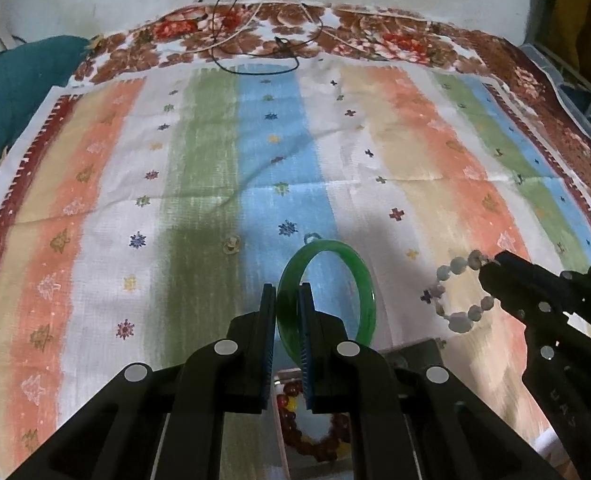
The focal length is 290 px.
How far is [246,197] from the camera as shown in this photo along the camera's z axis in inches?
14.38

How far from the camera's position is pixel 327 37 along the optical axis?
2.122ft

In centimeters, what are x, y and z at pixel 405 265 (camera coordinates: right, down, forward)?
(12.9, 3.1, 32.3)

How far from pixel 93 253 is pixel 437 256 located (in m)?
0.430

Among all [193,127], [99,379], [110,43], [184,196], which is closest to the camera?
[99,379]

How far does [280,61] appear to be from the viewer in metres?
0.585

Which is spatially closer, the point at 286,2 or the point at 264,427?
the point at 264,427

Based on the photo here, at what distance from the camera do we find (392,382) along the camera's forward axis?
2.56 inches

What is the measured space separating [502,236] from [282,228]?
0.332m

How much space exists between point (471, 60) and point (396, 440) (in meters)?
1.047

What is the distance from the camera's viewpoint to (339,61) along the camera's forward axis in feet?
1.957

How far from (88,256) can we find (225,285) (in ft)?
0.614

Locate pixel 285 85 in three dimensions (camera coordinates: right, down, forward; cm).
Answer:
(-1.8, -30.7, 51.9)

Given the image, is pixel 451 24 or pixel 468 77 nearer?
pixel 468 77

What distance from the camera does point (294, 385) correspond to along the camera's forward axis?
0.243 metres

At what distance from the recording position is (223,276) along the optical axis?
0.305m

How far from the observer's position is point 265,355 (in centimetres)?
7.9

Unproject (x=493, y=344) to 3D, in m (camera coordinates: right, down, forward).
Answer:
(0.234, 0.127, 0.268)

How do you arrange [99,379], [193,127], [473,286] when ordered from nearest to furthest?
[99,379] → [473,286] → [193,127]

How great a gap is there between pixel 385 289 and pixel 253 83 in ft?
1.526

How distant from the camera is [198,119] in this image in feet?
1.471

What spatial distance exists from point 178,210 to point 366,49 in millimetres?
665

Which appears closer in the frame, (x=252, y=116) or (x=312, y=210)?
(x=312, y=210)
